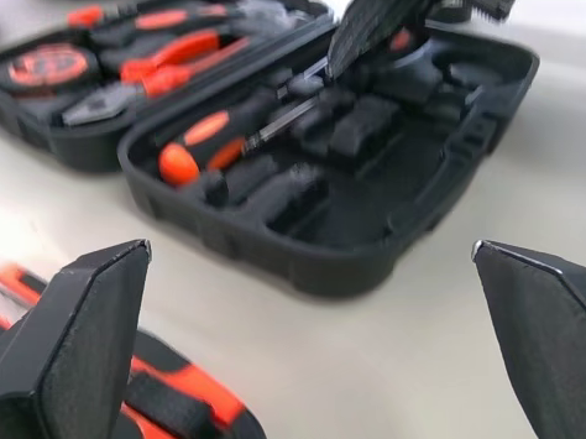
distance from camera to the black tool case located at [373, 231]? Report lengths in metres. Round it.
0.20 meters
Need depth of the point at [532, 281] from the camera. Report lengths in metres. Round it.
0.08 meters
camera to the point at [362, 402] distance pls
Report lengths in metres. Round it.
0.16 meters
Check which of the point at [95, 408] and the point at [361, 388] is farther from the camera.
the point at [361, 388]
what's the real distance the point at [532, 281] to the black tool case located at [373, 231]
Report lengths in metres. Round it.
0.12 meters
Depth reading at the point at [351, 111]? Report lengths in metres. Round it.
0.27 meters
